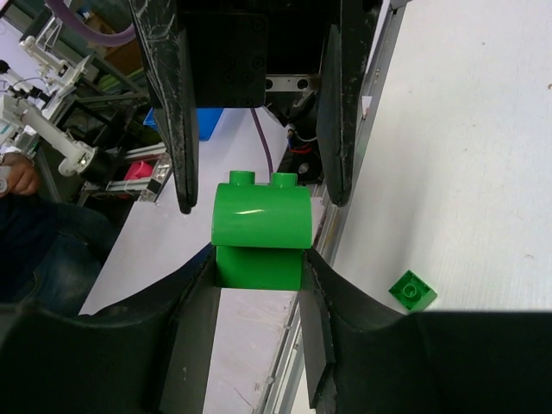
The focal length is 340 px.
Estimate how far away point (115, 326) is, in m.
0.05
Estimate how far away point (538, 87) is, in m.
0.37
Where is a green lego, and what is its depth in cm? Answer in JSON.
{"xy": [415, 295], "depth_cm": 33.5}
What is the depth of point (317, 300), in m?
0.09
